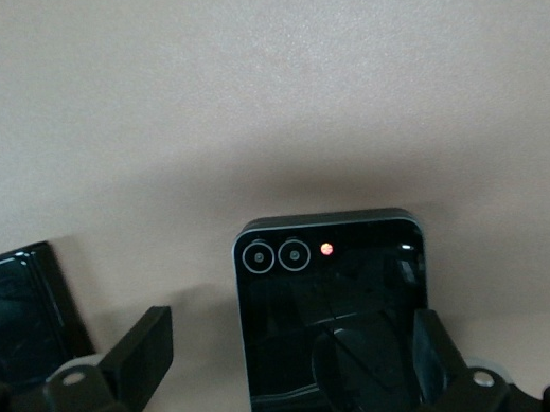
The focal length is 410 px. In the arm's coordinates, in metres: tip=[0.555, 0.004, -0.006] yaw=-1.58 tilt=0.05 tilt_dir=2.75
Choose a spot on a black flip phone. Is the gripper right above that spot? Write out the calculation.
Black flip phone: pixel (333, 318)
Where the gripper would land: (294, 317)
Error right in the image ≈ 0.015 m
Error up in the image ≈ 0.005 m
Image right, in the arm's axes = (cos(yaw), sin(yaw)) = (cos(-1.58), sin(-1.58)) = (-0.009, -1.000)
Image up, in the arm's axes = (-sin(yaw), cos(yaw)) = (1.000, -0.009)
Move = error right × image right + error up × image up = 0.015 × (-0.009, -1.000) + 0.005 × (1.000, -0.009) = (0.005, -0.015) m
New position = tip + move = (0.555, 0.004) + (0.005, -0.015) = (0.560, -0.011) m
Length of the move = √(0.005² + (-0.015)²) = 0.016 m
Lined up (within 0.02 m)? 0.016 < 0.02, so yes
